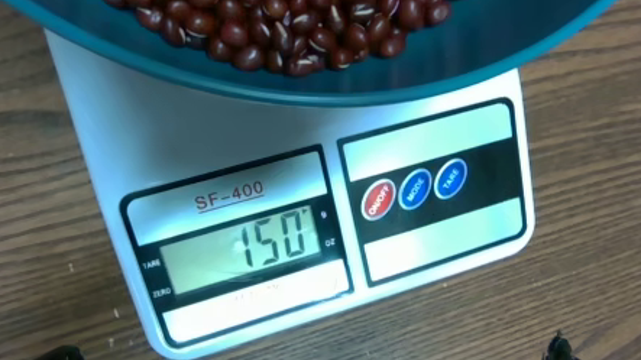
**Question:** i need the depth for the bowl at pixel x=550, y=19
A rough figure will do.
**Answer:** Maybe 10cm.

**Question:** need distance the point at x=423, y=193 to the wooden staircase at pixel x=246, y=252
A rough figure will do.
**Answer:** I'd need a view that shows the wooden staircase, and this one doesn't.

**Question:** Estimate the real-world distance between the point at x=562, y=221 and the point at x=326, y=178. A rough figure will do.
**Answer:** 11cm or so.

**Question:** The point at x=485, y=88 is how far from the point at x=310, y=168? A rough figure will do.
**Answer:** I get 7cm.

